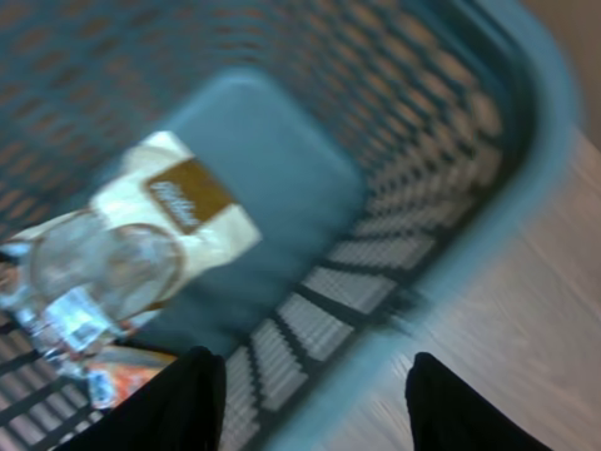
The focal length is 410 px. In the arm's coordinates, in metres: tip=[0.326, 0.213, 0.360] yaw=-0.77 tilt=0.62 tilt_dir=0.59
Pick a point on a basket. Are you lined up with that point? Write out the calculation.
Basket: at (373, 114)
Spot straight below the gripper: (261, 304)
Error right in the picture ~ 0.090 m
Error up in the picture ~ 0.170 m
Picture right, in the arm's axes = (cos(yaw), sin(yaw)) = (cos(-0.77), sin(-0.77)) = (0.718, -0.696)
Picture up, in the arm's axes = (-sin(yaw), cos(yaw)) = (0.696, 0.718)
Move = error right * picture right + error up * picture up = 0.090 * (0.718, -0.696) + 0.170 * (0.696, 0.718) = (0.183, 0.059) m
Target = tip + move = (0.326, 0.213) + (0.183, 0.059) = (0.509, 0.272) m
Distance to move = sqrt(0.183**2 + 0.059**2) = 0.192 m
Lined up (within 0.02 m)? 0.192 >= 0.02, so no
